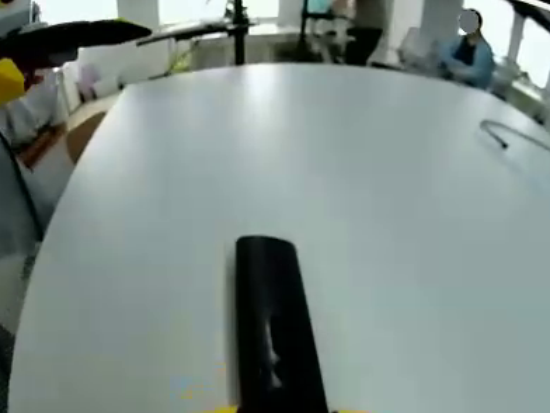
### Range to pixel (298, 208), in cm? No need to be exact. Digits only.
22

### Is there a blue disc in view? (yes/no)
no

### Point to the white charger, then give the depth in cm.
not visible

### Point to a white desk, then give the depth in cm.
(465, 270), 17 cm

